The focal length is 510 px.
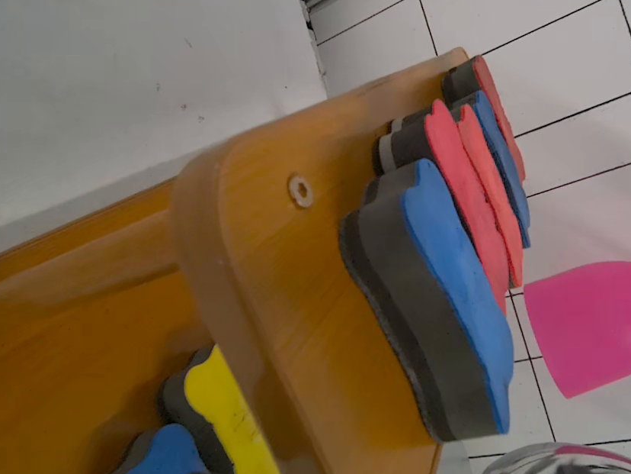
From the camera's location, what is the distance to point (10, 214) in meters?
0.214

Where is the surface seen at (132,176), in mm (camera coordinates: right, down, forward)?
(-89, -29, 266)

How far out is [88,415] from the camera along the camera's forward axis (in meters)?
0.214

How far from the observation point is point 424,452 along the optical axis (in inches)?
5.23

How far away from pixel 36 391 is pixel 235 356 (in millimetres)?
135

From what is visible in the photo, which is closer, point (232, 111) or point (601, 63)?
point (232, 111)

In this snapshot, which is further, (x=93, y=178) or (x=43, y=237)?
(x=93, y=178)

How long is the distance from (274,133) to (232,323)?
0.041 meters

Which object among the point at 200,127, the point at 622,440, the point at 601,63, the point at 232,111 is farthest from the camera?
the point at 622,440

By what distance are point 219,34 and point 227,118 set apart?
62mm

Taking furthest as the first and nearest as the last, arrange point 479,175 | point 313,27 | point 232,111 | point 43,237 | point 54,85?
point 313,27 > point 232,111 > point 54,85 > point 43,237 > point 479,175

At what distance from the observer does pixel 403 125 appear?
0.543 ft

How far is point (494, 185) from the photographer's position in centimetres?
20.0

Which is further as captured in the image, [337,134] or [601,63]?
[601,63]

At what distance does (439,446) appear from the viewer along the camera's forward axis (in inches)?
5.54

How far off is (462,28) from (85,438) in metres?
0.429

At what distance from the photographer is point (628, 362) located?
33.6 cm

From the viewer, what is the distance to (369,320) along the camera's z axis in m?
0.128

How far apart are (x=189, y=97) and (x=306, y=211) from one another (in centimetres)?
22.4

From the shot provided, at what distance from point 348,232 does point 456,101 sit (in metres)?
0.137

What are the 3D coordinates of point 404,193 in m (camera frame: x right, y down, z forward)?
(0.022, -0.010, 0.123)

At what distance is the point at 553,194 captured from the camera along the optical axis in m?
0.446

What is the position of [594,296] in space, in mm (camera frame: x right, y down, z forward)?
(196, 39, 343)
